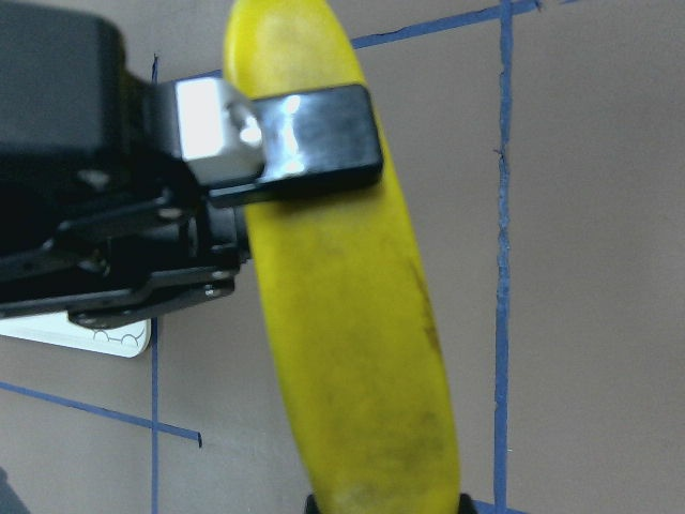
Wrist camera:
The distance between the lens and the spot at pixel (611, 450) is 35.5 centimeters.
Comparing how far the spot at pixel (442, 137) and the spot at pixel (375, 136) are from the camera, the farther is the spot at pixel (442, 137).
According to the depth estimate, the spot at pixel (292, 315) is 12.4 centimeters from the camera.
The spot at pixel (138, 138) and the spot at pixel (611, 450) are 38.1 centimeters apart.
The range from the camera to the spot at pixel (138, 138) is 10.8 centimeters.
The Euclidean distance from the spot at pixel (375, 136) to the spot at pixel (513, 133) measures 29.6 centimeters.
